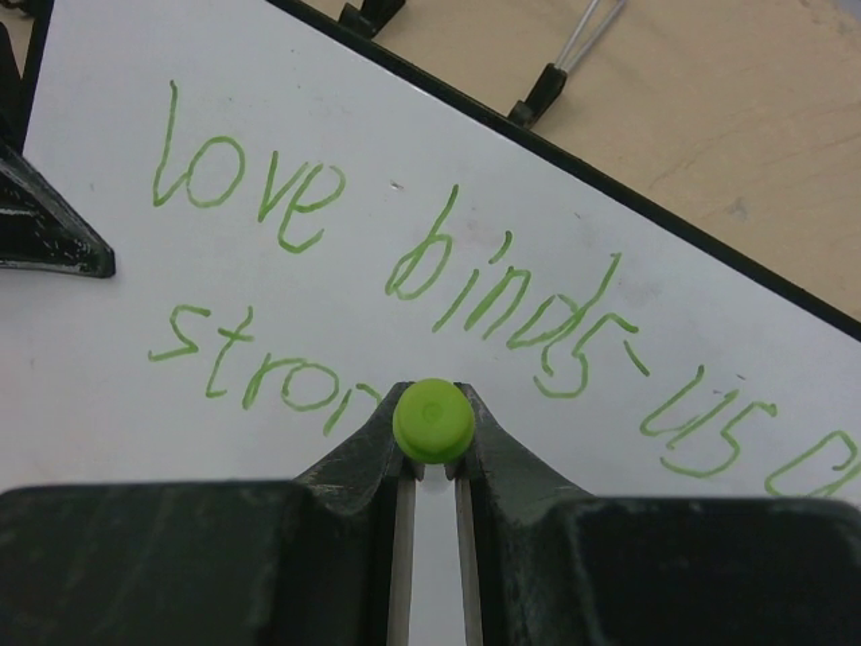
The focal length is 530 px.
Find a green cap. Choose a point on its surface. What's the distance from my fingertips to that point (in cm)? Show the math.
Where the fingertips would meet: pixel (436, 395), depth ≈ 14.9 cm
Green cap: pixel (417, 423), depth ≈ 10.0 cm
Ahead = object depth - fingertip depth = 10.0 - 14.9 = -4.9 cm
Right of the fingertips ≈ -0.3 cm
Down from the fingertips ≈ -0.1 cm
Straight-line distance = √(ahead² + right² + down²) = √((-4.9)² + (-0.3)² + (-0.1)²) = 4.9 cm
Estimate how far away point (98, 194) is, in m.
0.221
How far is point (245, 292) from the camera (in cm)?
23.0
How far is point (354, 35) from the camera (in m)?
0.199
